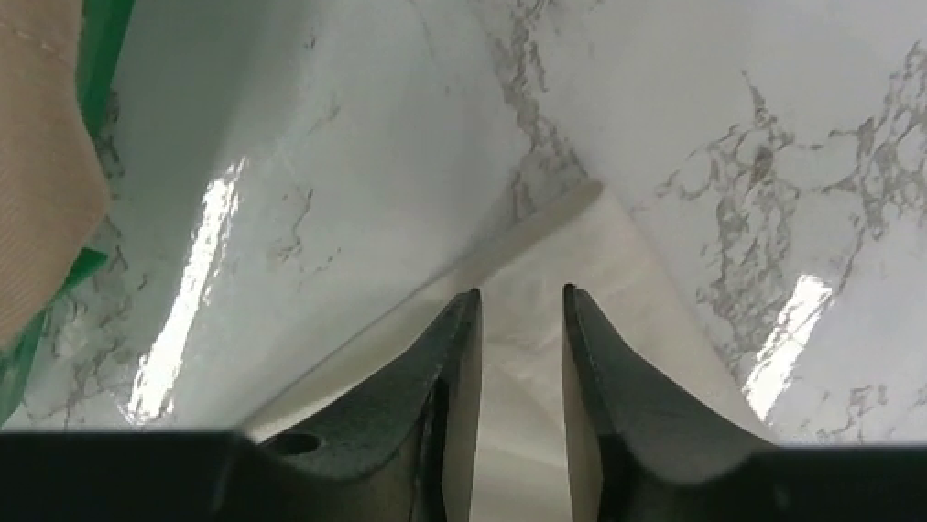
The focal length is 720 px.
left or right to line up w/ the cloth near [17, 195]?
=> left
